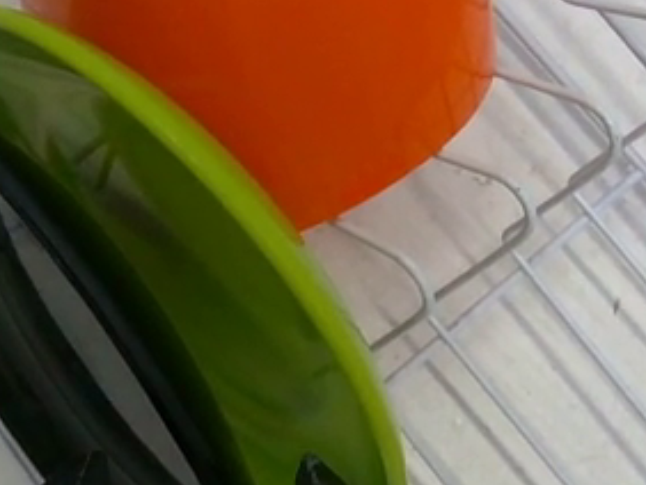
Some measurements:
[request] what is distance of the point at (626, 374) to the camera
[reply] ~29.7 cm
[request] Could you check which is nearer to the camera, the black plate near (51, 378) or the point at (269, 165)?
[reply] the black plate near (51, 378)
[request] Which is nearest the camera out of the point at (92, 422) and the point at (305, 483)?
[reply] the point at (305, 483)
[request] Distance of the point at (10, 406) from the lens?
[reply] ~18.5 cm
